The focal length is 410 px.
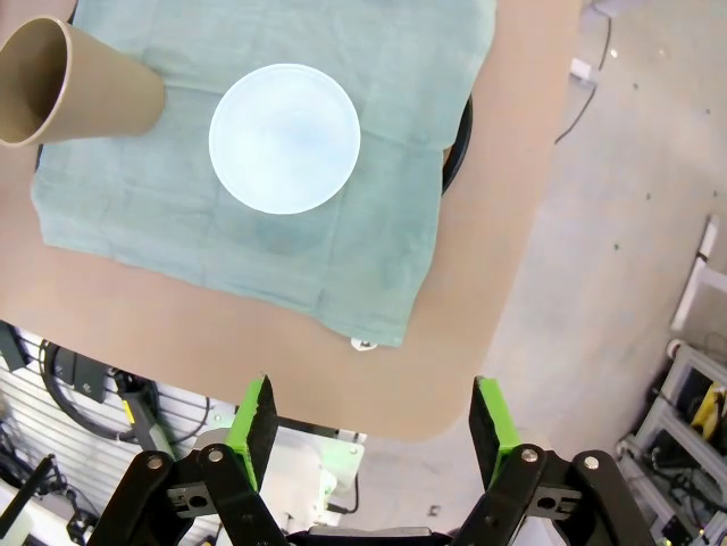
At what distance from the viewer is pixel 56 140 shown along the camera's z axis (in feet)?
0.671

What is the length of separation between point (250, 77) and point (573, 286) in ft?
4.455

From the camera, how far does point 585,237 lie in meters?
1.299

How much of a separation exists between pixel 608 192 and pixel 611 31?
60.5 cm

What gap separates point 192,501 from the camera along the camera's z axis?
0.090 metres

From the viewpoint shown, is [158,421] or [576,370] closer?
[158,421]

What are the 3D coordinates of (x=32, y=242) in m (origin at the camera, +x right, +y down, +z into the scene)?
(-0.383, -0.044, 0.357)

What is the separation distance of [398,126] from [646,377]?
172.5 cm

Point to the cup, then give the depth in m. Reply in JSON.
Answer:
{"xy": [74, 96], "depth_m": 0.183}

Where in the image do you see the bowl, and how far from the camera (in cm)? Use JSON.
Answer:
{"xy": [283, 137], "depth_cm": 28.9}

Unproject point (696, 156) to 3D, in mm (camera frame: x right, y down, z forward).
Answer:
(1312, -501, 1219)

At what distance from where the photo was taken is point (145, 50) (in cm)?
30.3

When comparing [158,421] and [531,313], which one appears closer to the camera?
[158,421]

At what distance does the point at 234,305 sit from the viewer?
38.5 centimetres

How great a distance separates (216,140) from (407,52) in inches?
6.90

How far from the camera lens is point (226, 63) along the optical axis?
0.315 meters

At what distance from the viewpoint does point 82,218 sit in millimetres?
330

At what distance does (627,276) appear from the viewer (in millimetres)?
1343

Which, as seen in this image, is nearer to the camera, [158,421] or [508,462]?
[508,462]
